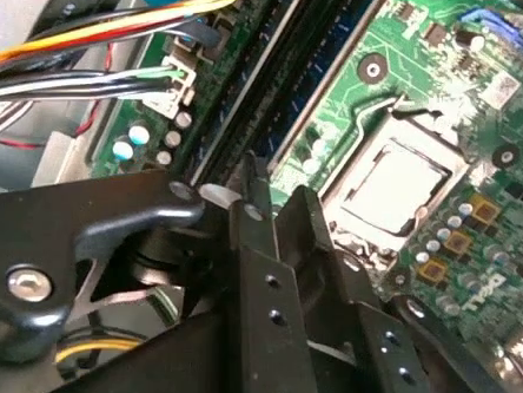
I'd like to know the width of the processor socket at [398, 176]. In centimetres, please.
5.5 cm or so.
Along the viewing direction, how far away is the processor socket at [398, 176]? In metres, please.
Roughly 0.201 m.
